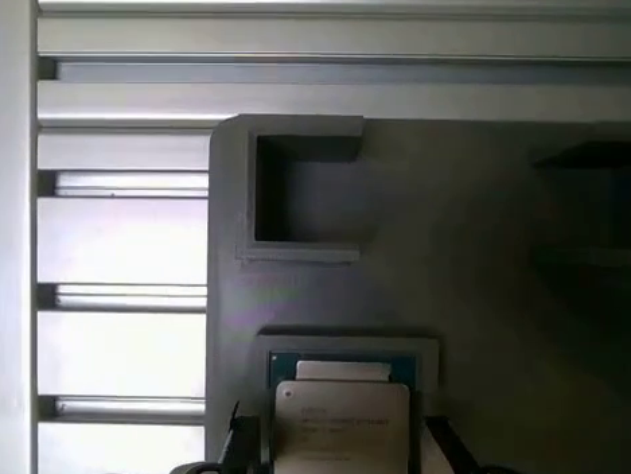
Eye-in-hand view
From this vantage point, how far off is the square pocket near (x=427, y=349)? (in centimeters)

16.6

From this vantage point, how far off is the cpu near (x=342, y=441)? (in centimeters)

16.0

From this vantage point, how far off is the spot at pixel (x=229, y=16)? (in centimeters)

18.6

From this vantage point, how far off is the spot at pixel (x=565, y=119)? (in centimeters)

18.5

